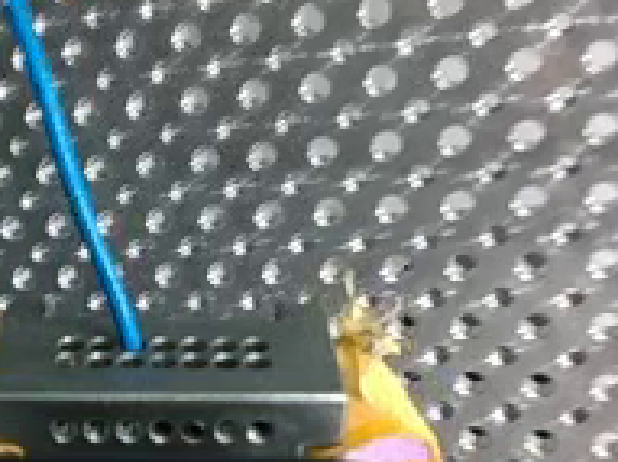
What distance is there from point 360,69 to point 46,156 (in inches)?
4.52

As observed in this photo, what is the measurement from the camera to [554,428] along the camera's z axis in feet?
1.05

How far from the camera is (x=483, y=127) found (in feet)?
0.98

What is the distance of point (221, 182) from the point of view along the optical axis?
1.065 feet

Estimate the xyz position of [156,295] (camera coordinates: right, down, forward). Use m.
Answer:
(-0.054, 0.023, 0.344)

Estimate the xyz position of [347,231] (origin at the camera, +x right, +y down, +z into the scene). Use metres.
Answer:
(0.012, 0.000, 0.318)

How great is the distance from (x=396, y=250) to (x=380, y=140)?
0.04 metres

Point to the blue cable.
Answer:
[59, 147]

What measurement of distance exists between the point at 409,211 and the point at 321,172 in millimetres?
30

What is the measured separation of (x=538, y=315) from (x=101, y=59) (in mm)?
162

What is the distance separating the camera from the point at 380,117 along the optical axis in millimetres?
306

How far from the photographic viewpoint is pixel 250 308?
33.6 centimetres

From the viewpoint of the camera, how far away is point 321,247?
322mm

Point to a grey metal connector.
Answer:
[156, 366]

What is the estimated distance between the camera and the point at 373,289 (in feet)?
1.05

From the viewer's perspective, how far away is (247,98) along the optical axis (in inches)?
12.37
